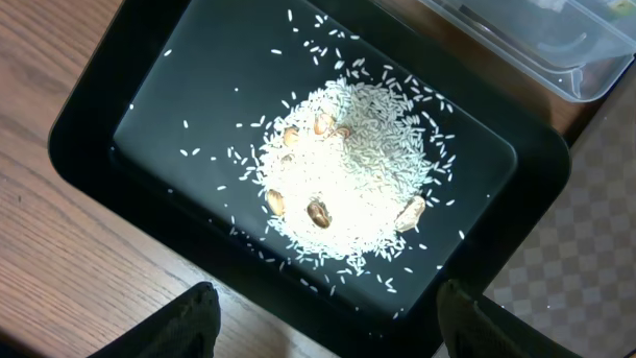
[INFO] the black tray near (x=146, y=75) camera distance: 9 in.
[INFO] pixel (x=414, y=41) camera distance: 8 in.
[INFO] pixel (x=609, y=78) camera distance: 8 in.
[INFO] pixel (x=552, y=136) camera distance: 8 in.
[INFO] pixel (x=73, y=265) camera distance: 10 in.
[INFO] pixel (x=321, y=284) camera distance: 10 in.
